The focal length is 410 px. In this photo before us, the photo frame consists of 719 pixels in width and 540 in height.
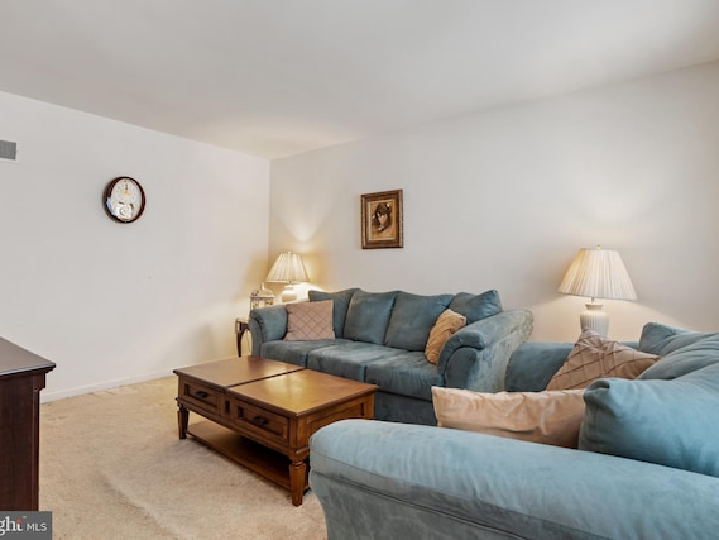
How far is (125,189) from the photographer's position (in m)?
3.84

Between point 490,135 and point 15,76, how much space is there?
3566 millimetres

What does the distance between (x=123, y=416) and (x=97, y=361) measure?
921 millimetres

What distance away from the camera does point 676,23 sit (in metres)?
2.14

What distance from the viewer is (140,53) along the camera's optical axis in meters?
2.53

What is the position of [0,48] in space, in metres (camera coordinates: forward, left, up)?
(2.54, 2.20, 1.36)

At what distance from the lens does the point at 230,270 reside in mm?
4741

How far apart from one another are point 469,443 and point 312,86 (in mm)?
2796

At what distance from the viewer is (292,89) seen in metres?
3.01

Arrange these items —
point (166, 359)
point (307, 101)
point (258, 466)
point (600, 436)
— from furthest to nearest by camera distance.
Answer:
1. point (166, 359)
2. point (307, 101)
3. point (258, 466)
4. point (600, 436)

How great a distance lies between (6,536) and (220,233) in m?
3.60

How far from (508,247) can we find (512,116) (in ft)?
3.47

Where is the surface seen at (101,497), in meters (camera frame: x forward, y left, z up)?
(2.01, 1.26, -1.11)

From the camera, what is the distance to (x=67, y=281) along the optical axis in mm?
3524

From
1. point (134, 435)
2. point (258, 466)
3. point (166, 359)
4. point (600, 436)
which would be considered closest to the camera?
point (600, 436)

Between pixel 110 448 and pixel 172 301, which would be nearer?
pixel 110 448

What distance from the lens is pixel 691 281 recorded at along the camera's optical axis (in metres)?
2.56

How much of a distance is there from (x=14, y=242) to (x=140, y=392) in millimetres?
1562

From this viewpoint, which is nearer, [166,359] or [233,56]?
[233,56]

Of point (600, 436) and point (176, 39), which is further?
point (176, 39)

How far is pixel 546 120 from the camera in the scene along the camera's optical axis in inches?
122

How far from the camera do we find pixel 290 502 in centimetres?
196

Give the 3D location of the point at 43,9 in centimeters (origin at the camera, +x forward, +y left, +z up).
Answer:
(213, 163, 135)
